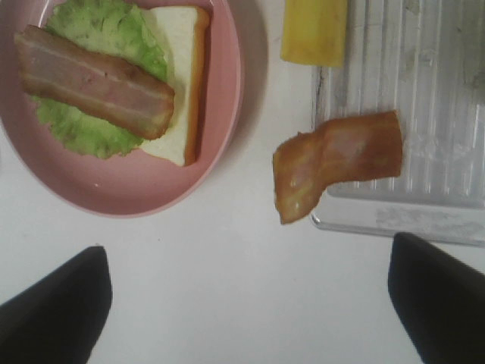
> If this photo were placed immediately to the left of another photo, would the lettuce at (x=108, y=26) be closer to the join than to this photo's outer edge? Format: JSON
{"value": "no"}
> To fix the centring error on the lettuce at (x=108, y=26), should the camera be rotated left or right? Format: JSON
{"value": "left"}
